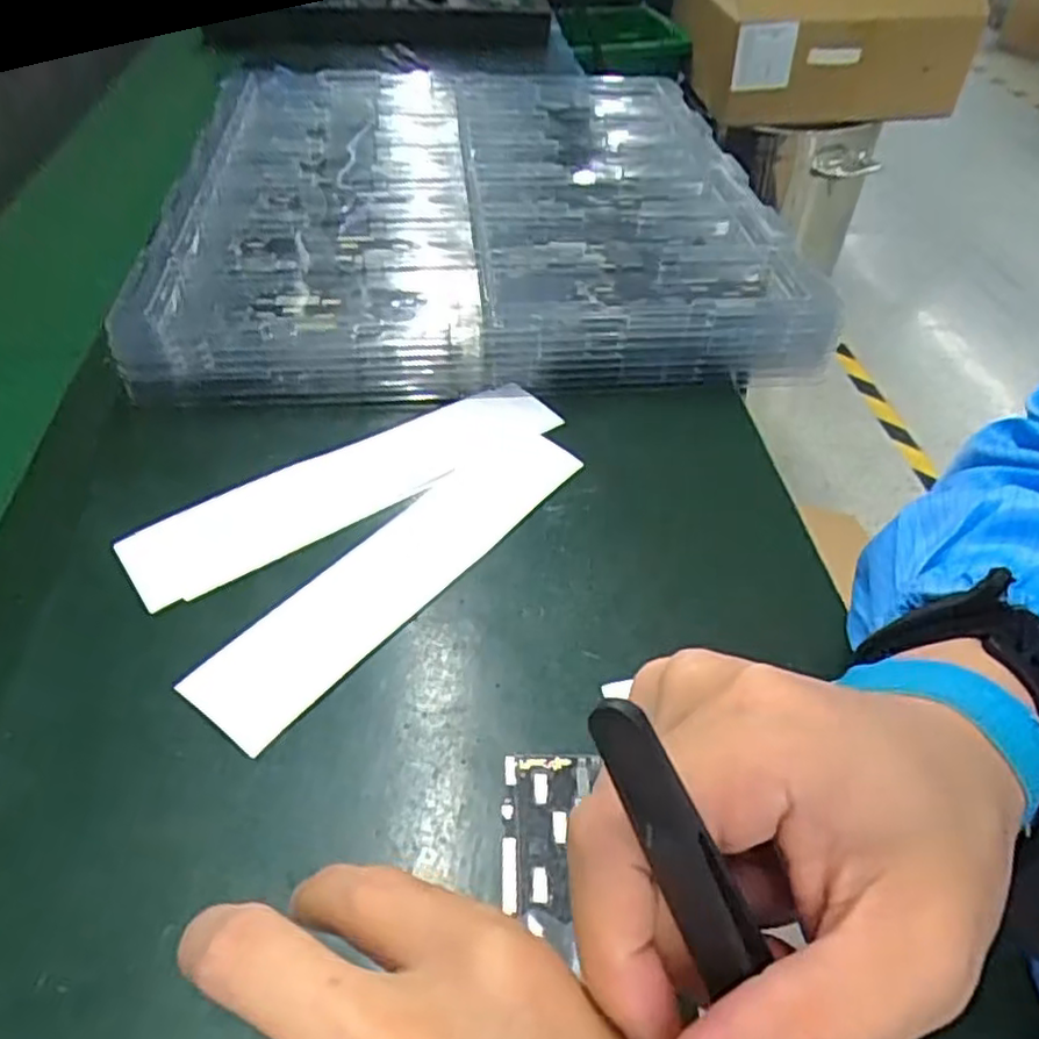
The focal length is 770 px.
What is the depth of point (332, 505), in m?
0.391
